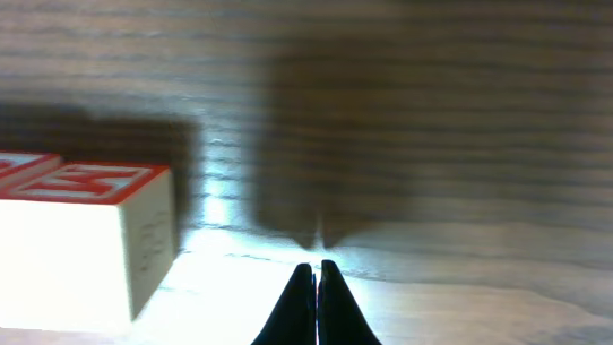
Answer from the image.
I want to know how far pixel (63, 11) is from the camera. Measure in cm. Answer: 9
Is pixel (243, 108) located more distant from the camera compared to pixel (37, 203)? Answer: yes
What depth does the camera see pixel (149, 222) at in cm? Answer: 9
